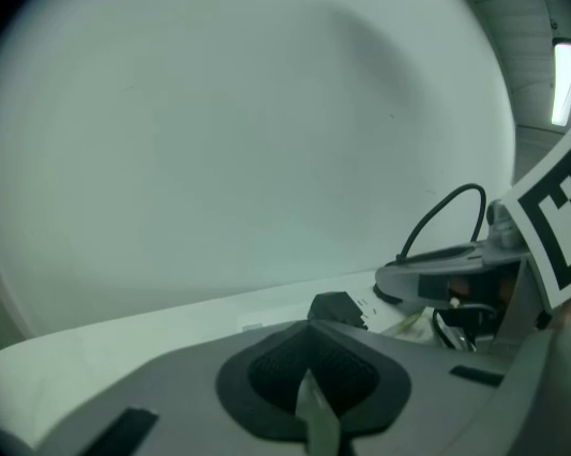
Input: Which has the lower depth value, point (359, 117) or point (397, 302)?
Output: Point (397, 302).
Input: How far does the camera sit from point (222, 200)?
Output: ~5.6 inches.
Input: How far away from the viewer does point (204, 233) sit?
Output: ~5.7 inches.
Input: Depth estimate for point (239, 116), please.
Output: ~4.8 inches.
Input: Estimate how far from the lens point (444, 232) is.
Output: ~10.9 inches.
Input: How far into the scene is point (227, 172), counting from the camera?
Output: ~5.3 inches.
